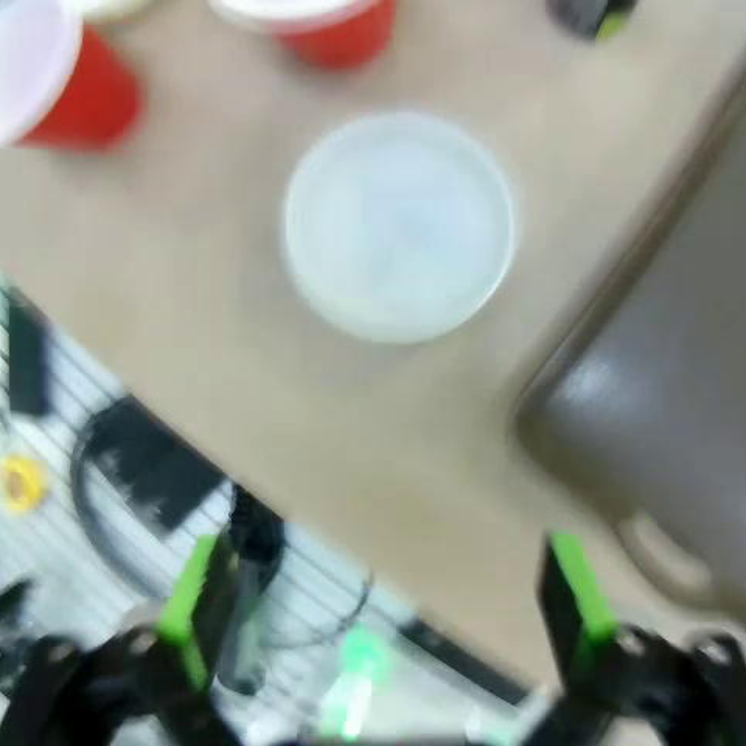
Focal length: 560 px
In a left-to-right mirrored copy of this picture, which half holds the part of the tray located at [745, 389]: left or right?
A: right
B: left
B: left
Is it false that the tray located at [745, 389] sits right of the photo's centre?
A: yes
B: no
B: no
